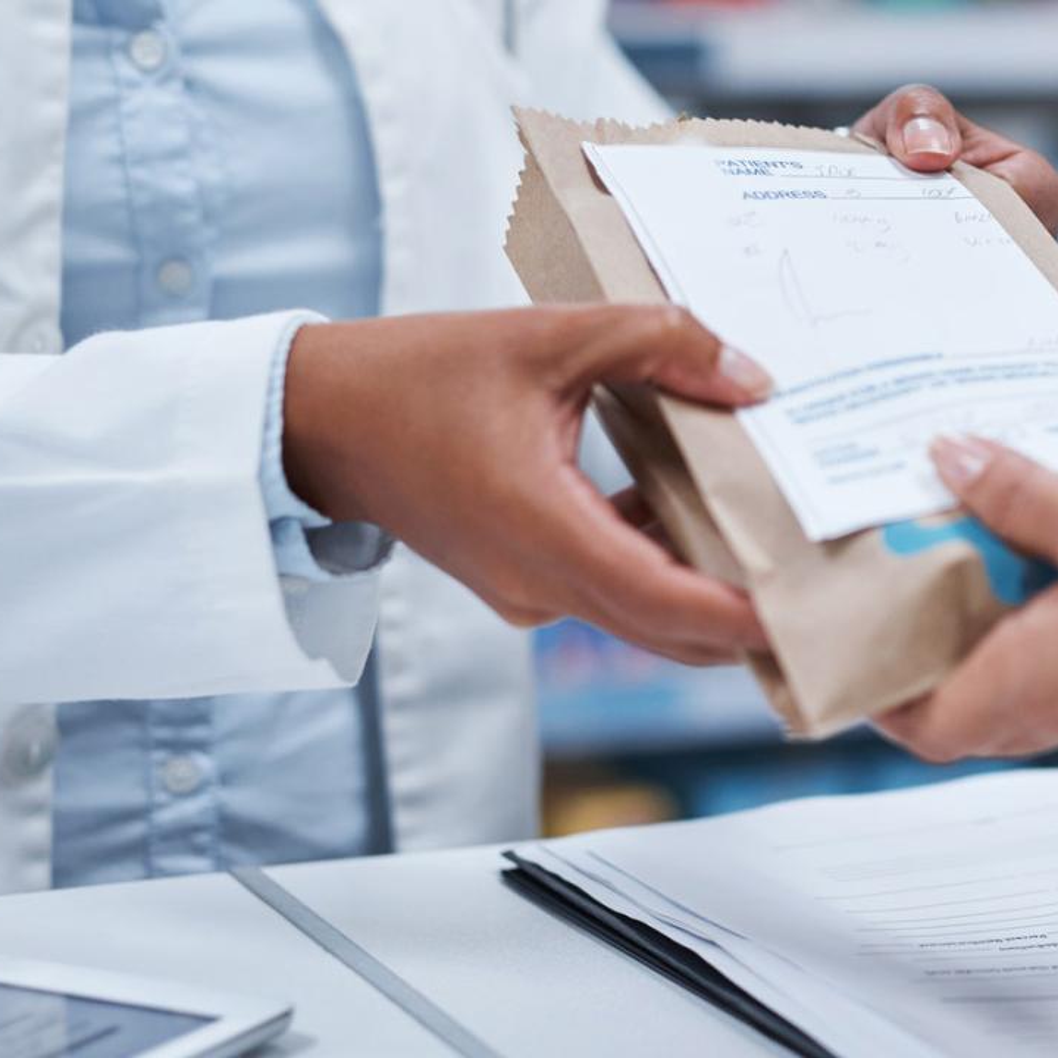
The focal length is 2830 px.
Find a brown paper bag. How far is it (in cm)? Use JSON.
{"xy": [723, 484], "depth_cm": 84.3}
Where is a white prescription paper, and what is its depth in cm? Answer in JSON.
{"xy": [877, 328], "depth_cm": 90.4}
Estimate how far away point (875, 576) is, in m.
0.833
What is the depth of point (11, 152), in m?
1.051
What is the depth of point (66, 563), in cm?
91.1
